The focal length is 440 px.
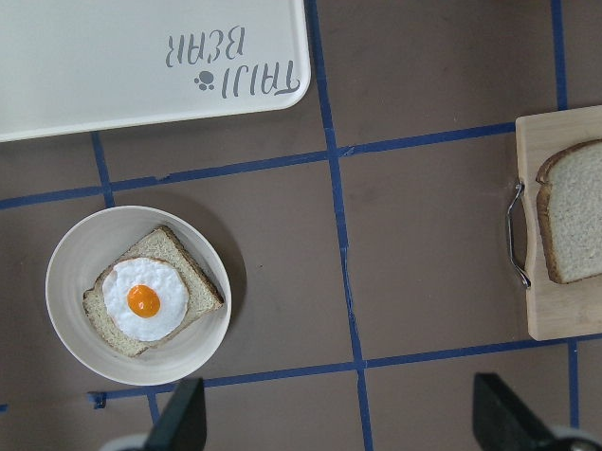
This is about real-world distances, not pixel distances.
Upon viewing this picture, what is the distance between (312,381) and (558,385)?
10.94 inches

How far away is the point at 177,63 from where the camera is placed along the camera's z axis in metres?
0.448

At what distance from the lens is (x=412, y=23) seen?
0.435 meters

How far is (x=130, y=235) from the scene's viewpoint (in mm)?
476

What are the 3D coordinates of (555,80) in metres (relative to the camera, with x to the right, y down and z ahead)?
(0.255, -0.146, 0.439)

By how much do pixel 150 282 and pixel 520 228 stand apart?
393 millimetres

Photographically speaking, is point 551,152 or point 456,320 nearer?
point 551,152

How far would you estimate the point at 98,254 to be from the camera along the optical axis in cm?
48.0

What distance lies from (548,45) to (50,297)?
1.880 feet

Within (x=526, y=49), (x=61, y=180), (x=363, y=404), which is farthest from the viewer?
(x=363, y=404)

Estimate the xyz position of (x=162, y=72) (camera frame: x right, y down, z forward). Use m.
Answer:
(-0.141, -0.156, 0.450)

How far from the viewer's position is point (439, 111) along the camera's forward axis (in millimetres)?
448

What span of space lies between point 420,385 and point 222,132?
1.166ft

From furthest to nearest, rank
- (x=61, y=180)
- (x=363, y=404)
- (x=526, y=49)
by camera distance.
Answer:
(x=363, y=404) > (x=61, y=180) > (x=526, y=49)

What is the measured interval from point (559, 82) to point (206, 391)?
1.653ft

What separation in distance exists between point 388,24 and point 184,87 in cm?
21.4

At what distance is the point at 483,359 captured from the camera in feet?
1.610

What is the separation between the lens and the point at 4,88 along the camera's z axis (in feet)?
1.503

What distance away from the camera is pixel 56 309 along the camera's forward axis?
474 mm

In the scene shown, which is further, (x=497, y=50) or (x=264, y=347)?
(x=264, y=347)

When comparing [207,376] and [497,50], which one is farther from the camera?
[207,376]

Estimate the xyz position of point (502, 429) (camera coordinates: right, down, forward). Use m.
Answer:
(0.057, 0.057, 0.123)

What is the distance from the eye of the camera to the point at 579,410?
19.56 inches
